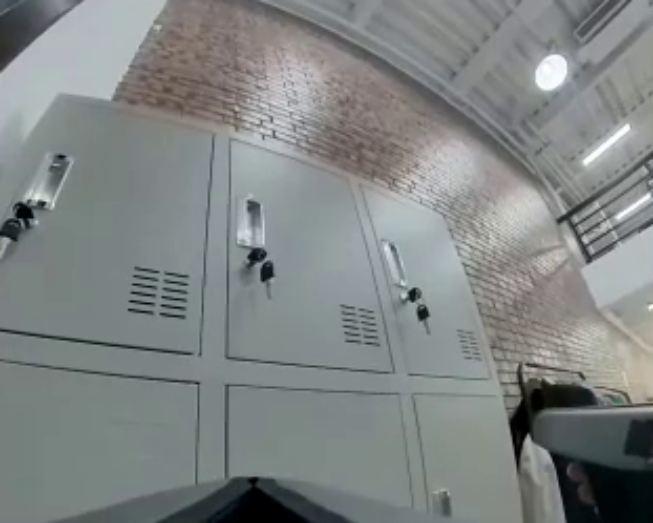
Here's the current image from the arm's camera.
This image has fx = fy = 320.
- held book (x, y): not in this picture
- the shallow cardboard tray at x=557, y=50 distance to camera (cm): no shallow cardboard tray in view
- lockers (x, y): x=204, y=253
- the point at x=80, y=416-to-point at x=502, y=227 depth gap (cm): 241
